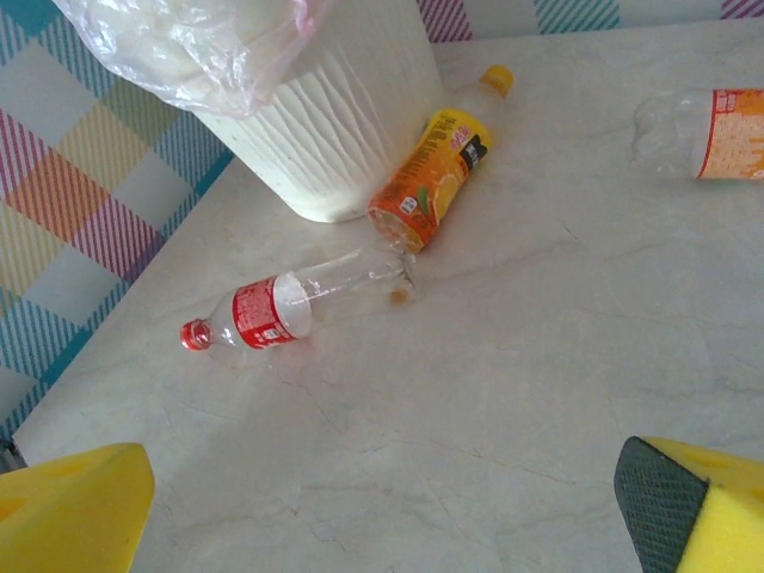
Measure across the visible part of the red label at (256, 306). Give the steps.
Physical size ≈ 5.6 cm
Opposite edges: (250, 285), (269, 345)
Size in the image = √((269 − 250)² + (345 − 285)²) = 63 px
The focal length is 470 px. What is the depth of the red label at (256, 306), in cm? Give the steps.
Distance = focal length × physical size / size in the image = 470 × 5.6 / 63 = 41.8 cm
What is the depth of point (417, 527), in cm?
30.9
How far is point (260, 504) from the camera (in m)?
0.370
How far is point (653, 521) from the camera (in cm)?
8.1
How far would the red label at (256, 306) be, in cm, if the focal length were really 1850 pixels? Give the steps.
Distance = focal length × physical size / size in the image = 1850 × 5.6 / 63 = 164.4 cm
